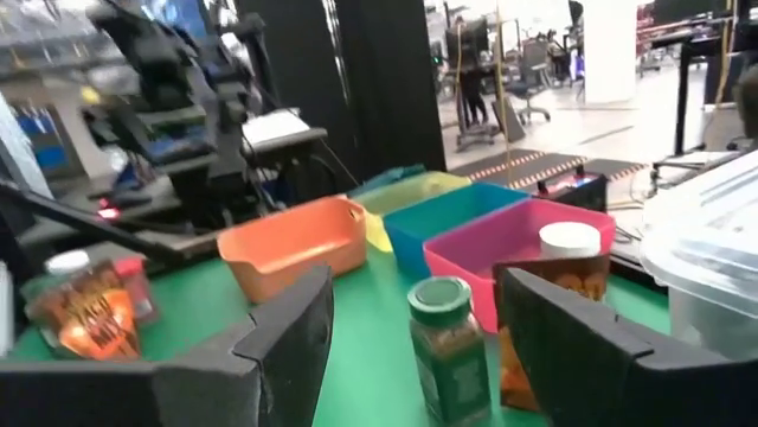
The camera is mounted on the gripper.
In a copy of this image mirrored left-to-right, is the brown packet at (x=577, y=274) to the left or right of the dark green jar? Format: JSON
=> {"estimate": "left"}
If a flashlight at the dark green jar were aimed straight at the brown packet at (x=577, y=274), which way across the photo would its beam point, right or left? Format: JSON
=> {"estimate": "right"}
